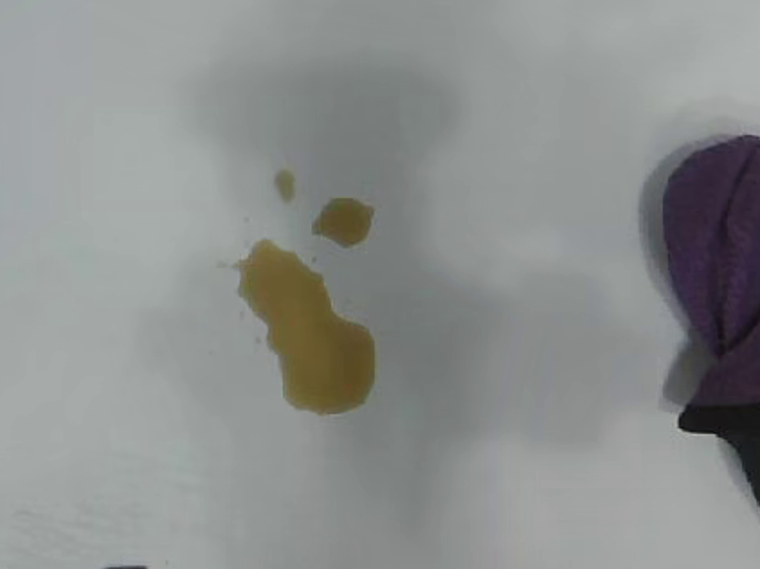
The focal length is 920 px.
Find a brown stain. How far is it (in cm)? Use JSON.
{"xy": [325, 350], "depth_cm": 34.7}
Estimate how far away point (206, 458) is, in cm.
36.4
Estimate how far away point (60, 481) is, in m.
0.39
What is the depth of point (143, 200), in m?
0.38
